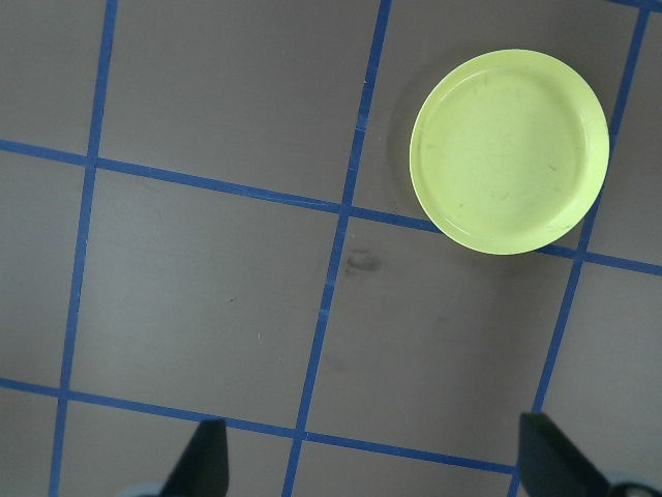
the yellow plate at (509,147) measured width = 7.2 in
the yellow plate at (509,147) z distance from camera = 17.8 in
